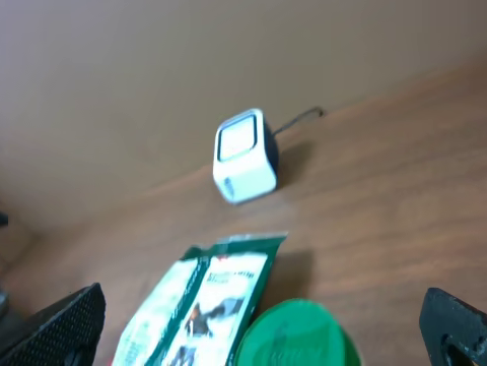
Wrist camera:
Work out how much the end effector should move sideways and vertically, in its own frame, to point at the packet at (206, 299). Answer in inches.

2.0 inches to the left; 5.8 inches down

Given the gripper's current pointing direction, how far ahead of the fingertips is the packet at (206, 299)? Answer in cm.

approx. 15.4 centimetres

